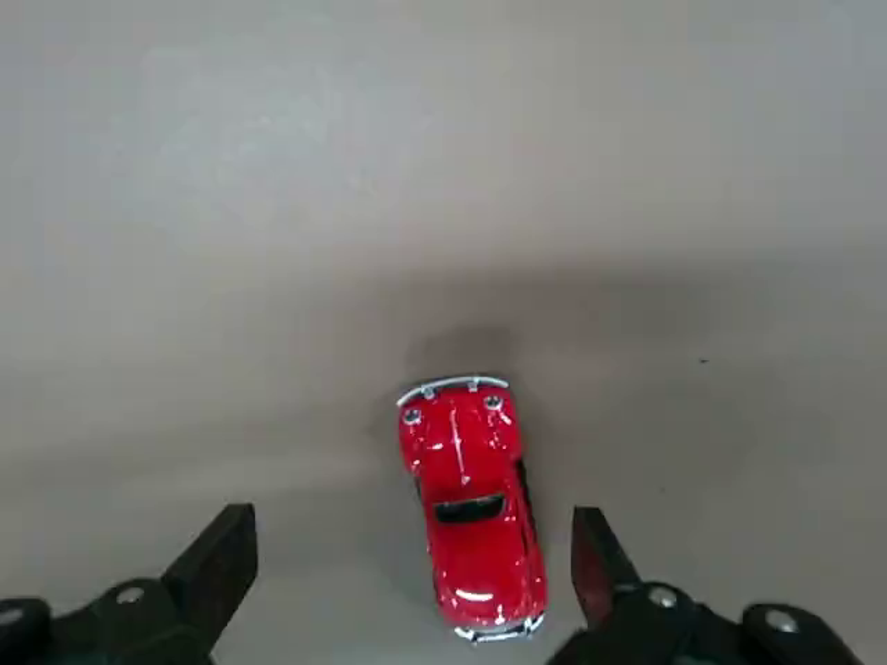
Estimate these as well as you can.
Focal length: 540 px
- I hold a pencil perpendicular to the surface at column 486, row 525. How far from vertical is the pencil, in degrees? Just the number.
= 7
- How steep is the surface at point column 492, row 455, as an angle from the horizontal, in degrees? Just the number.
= 28
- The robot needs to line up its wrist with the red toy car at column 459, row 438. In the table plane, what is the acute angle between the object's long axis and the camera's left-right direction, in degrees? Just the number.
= 78
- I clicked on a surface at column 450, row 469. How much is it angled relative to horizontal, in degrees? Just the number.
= 16
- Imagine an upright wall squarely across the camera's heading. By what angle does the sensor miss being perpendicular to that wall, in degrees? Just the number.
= 13
